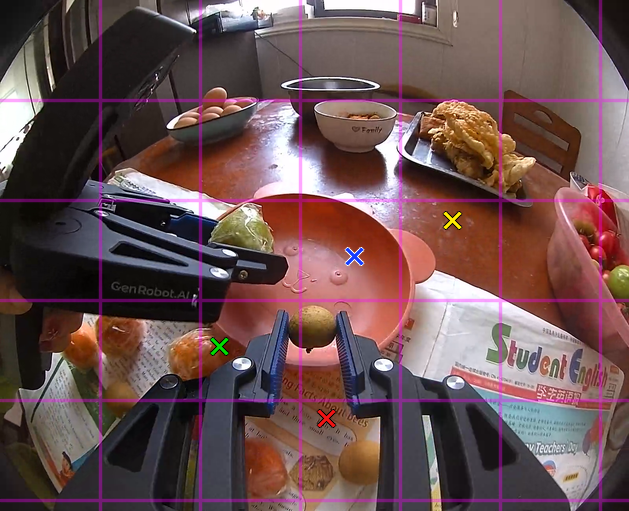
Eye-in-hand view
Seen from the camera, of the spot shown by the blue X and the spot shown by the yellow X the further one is the spot shown by the yellow X.
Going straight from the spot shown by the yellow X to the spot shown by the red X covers twenty-one centimetres.
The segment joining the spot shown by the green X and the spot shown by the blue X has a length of eleven centimetres.
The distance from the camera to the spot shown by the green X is twelve centimetres.
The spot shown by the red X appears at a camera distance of twelve centimetres.
